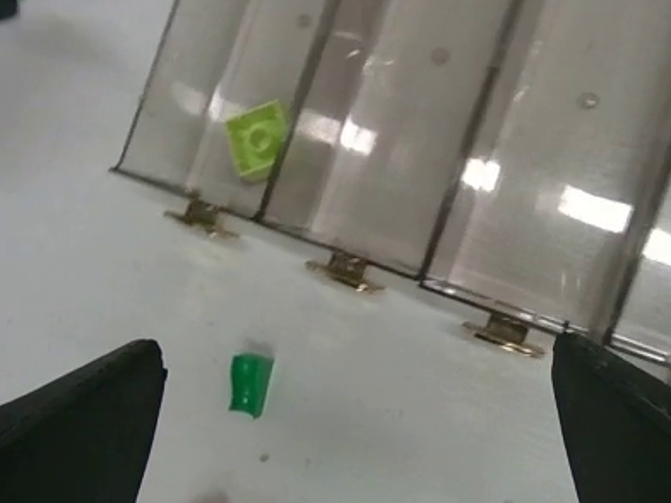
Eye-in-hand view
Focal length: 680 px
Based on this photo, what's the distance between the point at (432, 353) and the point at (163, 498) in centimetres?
17.3 cm
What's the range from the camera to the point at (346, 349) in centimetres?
35.4 cm
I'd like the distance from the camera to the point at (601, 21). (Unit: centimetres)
32.6 cm
